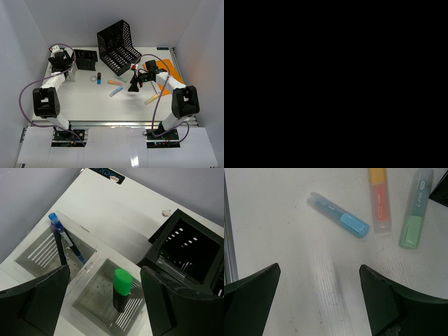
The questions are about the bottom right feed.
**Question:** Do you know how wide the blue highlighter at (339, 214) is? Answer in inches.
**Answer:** 1 inch

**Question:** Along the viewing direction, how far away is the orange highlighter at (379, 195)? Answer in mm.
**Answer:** 226 millimetres

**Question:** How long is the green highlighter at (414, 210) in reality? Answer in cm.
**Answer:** 12 centimetres

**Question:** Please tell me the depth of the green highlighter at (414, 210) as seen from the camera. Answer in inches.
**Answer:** 8 inches

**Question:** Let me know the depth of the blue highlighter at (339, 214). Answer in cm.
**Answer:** 24 centimetres

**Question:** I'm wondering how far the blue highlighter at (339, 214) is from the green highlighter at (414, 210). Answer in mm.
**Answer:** 108 millimetres

